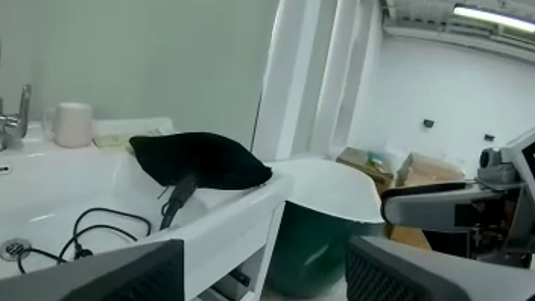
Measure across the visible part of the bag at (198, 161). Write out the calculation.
Physical size: about 27.7 cm
Edge pixels: (137, 161), (262, 161)
Size in pixels = 262 - 137 = 125 px
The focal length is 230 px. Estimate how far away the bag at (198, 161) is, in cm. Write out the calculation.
Distance from the camera = focal length * physical size / size in pixels = 230 * 27.7 / 125 = 51.0 cm
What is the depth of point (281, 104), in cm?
145.7
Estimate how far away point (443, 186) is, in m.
0.219
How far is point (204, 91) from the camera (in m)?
1.044
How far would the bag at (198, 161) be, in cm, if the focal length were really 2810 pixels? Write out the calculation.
Distance from the camera = focal length * physical size / size in pixels = 2810 * 27.7 / 125 = 622.7 cm
